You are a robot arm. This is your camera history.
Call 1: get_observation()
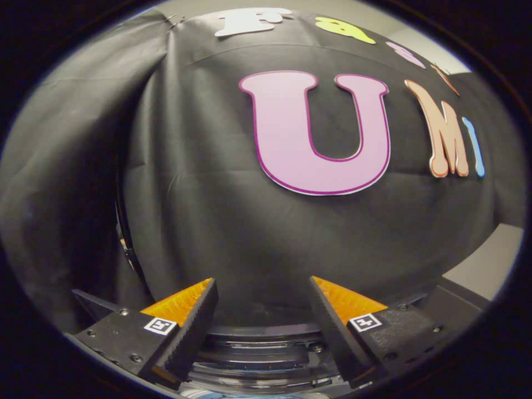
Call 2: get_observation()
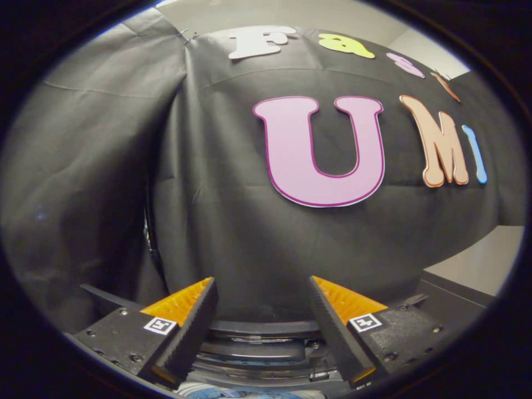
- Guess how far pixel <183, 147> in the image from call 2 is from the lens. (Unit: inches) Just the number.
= 15.2
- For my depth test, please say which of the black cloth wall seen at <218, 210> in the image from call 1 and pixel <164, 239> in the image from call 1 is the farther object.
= black cloth wall seen at <218, 210> in the image from call 1
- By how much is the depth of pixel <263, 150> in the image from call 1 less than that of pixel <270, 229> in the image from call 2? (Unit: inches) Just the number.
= 3.0
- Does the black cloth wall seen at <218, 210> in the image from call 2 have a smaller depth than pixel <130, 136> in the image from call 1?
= no
